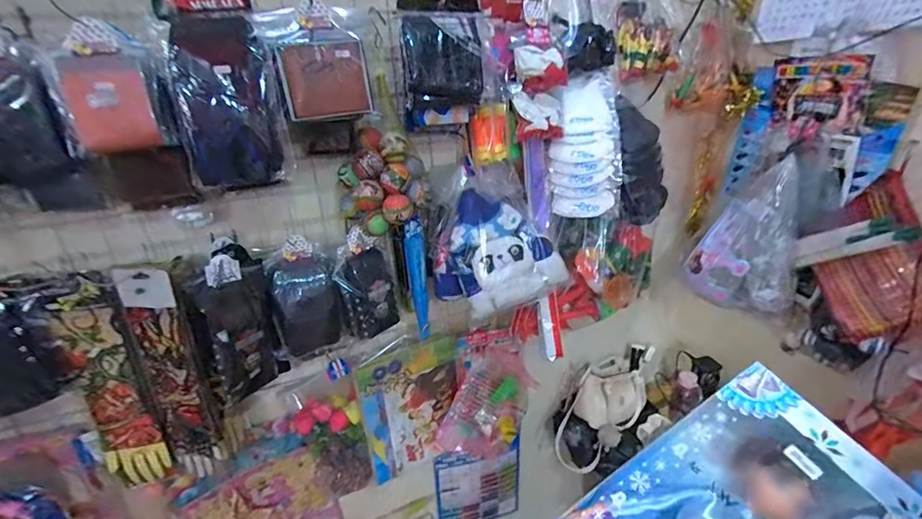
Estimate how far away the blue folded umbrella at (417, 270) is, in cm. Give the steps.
Edge pixels: (413, 216), (421, 339)
Real span ≈ 24.6 cm
Apparent span = √((421 - 413)² + (339 - 216)²) = 123 px
Focal length ≈ 430 px
Depth = focal length × real span / apparent span = 430 × 24.6 / 123 = 86.0 cm
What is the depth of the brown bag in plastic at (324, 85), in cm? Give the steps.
Edge pixels: (283, 85), (367, 72)
Real span ≈ 12.5 cm
Apparent span = √((367 - 283)² + (85 - 72)²) = 85 px
Depth = focal length × real span / apparent span = 430 × 12.5 / 85 = 63.2 cm
